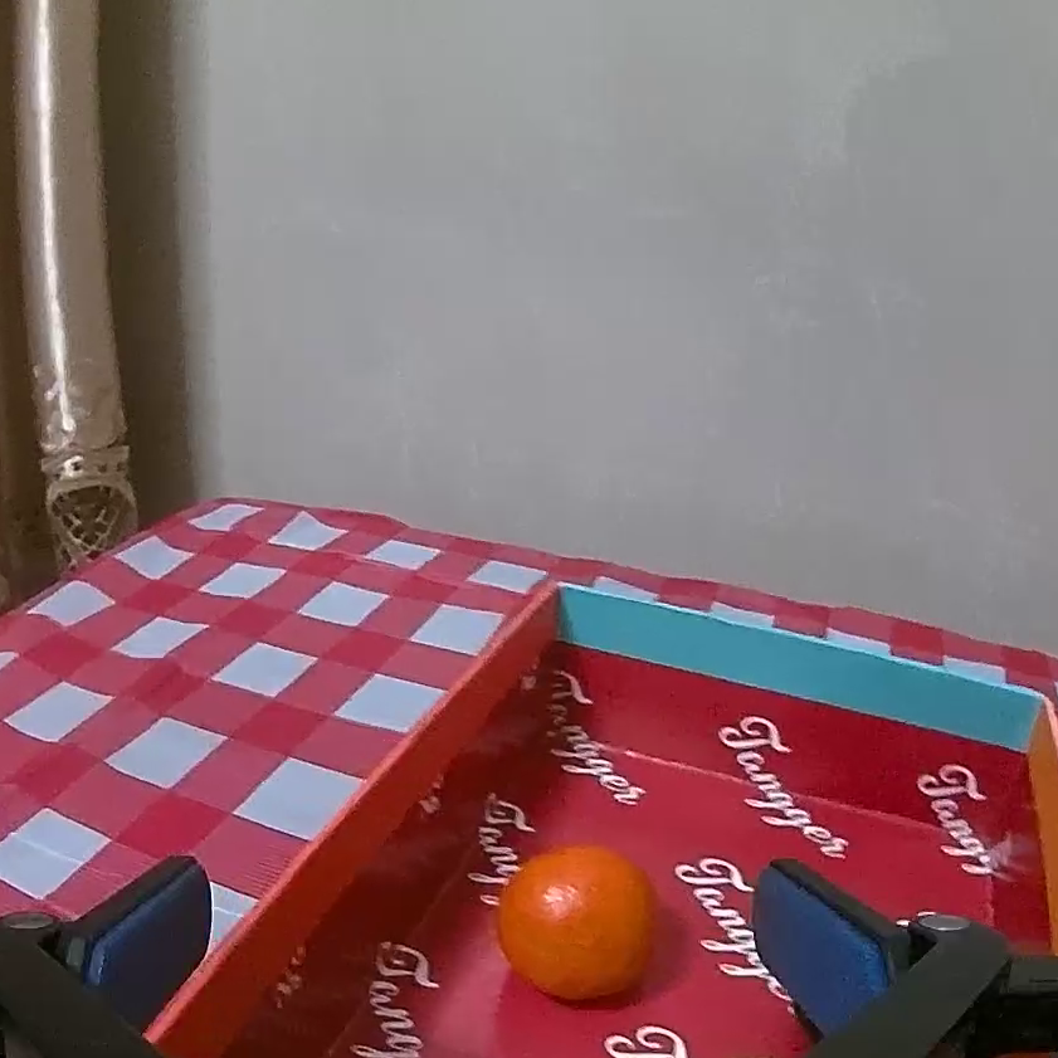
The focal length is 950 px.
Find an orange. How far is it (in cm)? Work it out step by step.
Position in the image: (578, 924)
Edges: (497, 925), (657, 925)
Size in pixels = 657 - 497 = 160 px
Actual size ≈ 3.8 cm
Distance = focal length · actual size / size in pixels = 950 · 3.8 / 160 = 22.6 cm
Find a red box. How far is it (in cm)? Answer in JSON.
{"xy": [361, 846], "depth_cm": 21.1}
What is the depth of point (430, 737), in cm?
23.9
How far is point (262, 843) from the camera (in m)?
0.279
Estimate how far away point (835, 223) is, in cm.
40.5
